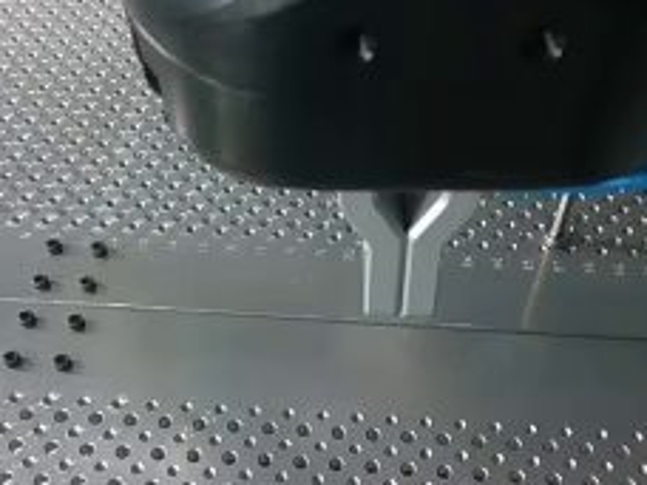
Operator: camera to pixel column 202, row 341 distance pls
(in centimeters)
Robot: 53.2 cm
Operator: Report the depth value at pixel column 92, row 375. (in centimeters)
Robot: 51.6 cm
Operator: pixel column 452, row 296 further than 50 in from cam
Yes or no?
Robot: no
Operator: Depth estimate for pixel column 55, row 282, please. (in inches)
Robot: 22.2 in
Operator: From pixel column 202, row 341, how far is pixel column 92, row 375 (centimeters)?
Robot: 6.8 cm
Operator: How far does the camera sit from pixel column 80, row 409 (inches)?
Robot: 19.7 in
